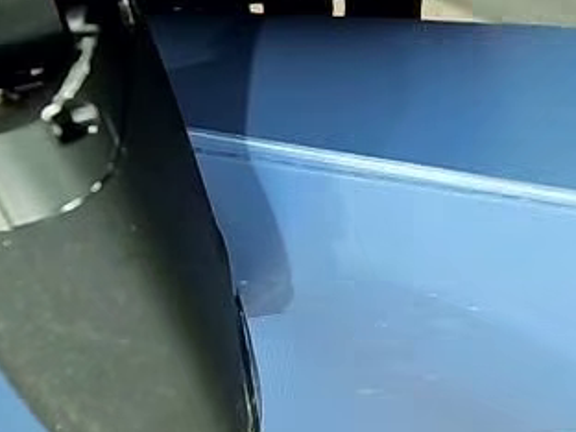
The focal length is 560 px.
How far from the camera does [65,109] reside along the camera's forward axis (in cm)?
5.0

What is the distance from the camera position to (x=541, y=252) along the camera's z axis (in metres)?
0.096

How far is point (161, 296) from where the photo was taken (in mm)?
65

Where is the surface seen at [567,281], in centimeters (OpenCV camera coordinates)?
(4.7, 1.0, 10.1)

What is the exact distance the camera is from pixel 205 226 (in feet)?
0.233

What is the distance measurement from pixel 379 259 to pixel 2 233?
64mm

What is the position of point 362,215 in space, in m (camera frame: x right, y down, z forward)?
(0.012, 0.000, 0.093)

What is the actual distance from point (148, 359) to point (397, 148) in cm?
4.7

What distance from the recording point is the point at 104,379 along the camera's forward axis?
0.070 m

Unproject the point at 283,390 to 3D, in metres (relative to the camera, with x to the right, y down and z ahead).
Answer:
(-0.002, 0.040, 0.137)

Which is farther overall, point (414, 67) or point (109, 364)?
point (414, 67)

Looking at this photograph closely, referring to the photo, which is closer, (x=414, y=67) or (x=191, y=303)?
(x=191, y=303)

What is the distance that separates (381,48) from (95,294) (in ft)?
0.214

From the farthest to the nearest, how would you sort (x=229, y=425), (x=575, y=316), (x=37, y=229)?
(x=575, y=316), (x=229, y=425), (x=37, y=229)

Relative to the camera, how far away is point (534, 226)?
9.1 centimetres

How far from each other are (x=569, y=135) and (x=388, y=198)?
2.9 centimetres

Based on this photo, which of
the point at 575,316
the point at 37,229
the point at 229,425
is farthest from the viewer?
the point at 575,316

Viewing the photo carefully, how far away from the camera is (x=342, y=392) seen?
0.138 meters

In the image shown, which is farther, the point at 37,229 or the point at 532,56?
the point at 532,56

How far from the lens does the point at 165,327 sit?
0.067m

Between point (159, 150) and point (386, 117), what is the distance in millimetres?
43

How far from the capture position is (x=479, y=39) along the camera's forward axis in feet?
0.332
